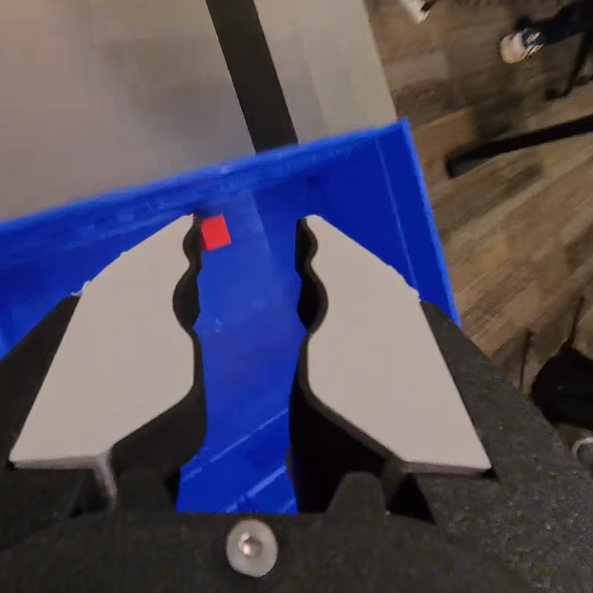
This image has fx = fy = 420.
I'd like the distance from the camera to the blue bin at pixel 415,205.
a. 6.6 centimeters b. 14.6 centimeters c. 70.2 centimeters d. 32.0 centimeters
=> d.
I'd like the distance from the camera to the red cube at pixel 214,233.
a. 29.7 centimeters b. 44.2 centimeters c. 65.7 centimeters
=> a.
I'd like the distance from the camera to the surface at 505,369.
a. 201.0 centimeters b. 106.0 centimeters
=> a.
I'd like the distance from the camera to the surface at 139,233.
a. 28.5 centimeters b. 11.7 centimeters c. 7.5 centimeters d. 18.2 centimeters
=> a.
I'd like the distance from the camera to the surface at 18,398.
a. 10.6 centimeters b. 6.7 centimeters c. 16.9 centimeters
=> b.
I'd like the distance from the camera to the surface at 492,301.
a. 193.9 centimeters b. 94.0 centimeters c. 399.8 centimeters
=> a.
